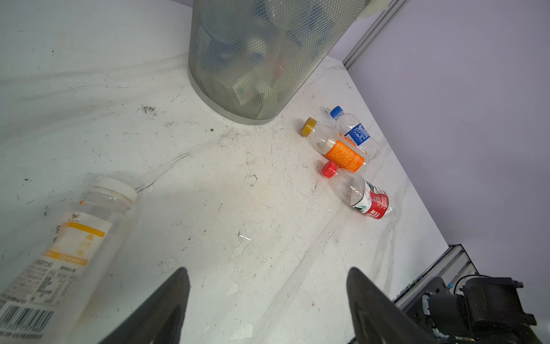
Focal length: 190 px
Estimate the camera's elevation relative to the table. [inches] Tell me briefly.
The camera is 11.0 in above the table.
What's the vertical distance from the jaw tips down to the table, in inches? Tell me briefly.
To bring its tips level with the table, the hand must descend 7.3 in.
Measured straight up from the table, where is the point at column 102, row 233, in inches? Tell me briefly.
Measured up from the table, the point at column 102, row 233 is at 2.0 in.
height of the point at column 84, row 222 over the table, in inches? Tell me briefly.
Measured up from the table, the point at column 84, row 222 is at 2.2 in.
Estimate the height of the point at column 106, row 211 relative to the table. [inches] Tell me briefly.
The point at column 106, row 211 is 2.0 in above the table.
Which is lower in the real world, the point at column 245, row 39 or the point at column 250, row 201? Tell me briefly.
The one that's lower is the point at column 250, row 201.
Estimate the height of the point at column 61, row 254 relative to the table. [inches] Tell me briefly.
The point at column 61, row 254 is 2.3 in above the table.
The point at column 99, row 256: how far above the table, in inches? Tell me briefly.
The point at column 99, row 256 is 1.6 in above the table.
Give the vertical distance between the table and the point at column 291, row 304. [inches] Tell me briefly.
The point at column 291, row 304 is 0.0 in above the table.
